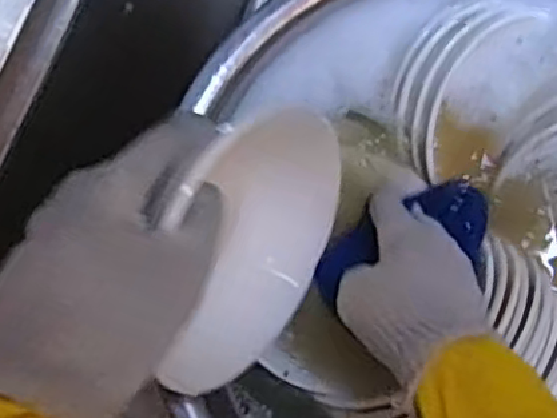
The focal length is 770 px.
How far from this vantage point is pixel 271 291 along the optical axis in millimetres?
517

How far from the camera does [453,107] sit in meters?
0.565

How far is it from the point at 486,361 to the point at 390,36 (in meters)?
0.281

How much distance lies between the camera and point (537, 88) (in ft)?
1.818

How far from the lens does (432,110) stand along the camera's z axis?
55.1cm

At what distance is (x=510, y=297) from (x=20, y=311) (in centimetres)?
29.1

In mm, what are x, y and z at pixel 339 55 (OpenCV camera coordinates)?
(48, -115, 575)

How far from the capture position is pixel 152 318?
0.373 metres

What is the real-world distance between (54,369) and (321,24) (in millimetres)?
316

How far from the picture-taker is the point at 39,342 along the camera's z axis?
37.0 cm

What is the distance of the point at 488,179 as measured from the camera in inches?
21.84

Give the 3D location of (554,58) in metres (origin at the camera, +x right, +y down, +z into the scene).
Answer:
(0.212, -0.116, 0.556)

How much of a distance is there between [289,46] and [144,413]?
31.8 centimetres

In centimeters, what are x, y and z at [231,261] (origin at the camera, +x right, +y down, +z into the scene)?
(-2.4, 3.2, 50.8)

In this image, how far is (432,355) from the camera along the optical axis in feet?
1.286

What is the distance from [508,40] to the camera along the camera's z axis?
559 millimetres
